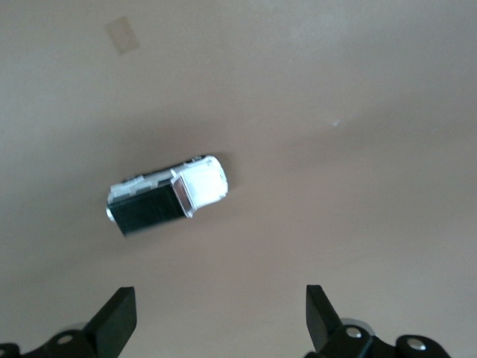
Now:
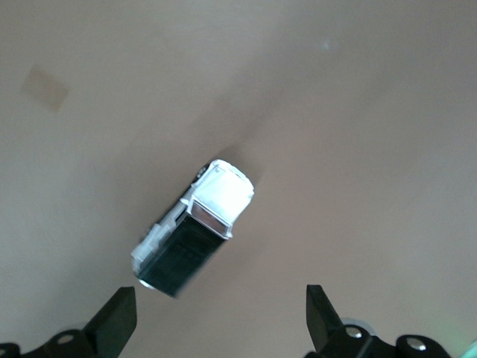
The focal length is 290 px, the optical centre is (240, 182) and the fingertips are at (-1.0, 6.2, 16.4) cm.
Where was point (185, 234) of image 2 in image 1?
[160, 196]
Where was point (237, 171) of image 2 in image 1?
[222, 173]
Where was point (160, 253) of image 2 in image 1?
[134, 199]
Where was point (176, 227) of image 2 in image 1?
[156, 187]
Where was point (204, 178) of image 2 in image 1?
[196, 165]
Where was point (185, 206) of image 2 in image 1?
[171, 176]
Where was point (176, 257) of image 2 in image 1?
[144, 208]
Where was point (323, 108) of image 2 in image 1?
[308, 164]
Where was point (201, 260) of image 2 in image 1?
[160, 221]
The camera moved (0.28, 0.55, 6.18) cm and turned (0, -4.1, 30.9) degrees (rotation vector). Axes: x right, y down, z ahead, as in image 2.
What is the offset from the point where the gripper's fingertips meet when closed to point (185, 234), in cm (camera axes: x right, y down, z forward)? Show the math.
Match in image 1: (160, 196)
Lens distortion: small
Without the rotation = (160, 196) rotated by (0, 4.1, -30.9) degrees = (199, 229)
Disparity in x = 199 − 185 = 14 px
Pixels from centre = 199 − 240 = -41 px
Depth = (focal length × move right − pixels from centre × move ahead) ÷ disparity = (290 × 0.28 − (-41) × 6.18) ÷ 14 = (81.2 − (-253.38)) ÷ 14 = 334.58 ÷ 14 = 23.9 cm
Right of the camera = (x − centre x) × depth ÷ focal length = (185 − 240) × 23.9 ÷ 290 = -4.5 cm
Down from the camera = (y − centre y) × depth ÷ focal length = (234 − 182) × 23.9 ÷ 290 = 4.3 cm
Offset = (right, down, depth) − fingertips = (-4.5, 4.3, 23.9) − (-1.0, 6.2, 16.4) = (-3.5, -1.9, 7.5) cm
Is that point where the fingertips would close? no
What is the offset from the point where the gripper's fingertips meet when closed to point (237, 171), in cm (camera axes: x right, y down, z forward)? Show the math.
Match in image 1: (222, 173)
Lens distortion: small
Without the rotation = (222, 173) rotated by (0, 4.1, -30.9) degrees = (240, 178)
Disparity in y = 178 − 171 = 7 px, too small to triangulate
Depth ≈ 27.5 cm
Right of the camera = (x − centre x) × depth ÷ focal length = (237 − 240) × 27.5 ÷ 290 = -0.3 cm
Down from the camera = (y − centre y) × depth ÷ focal length = (171 − 182) × 27.5 ÷ 290 = -1.0 cm
Offset = (right, down, depth) − fingertips = (-0.3, -1.0, 27.5) − (-1.0, 6.2, 16.4) = (0.7, -7.2, 11.1) cm
Is that point where the fingertips would close? no
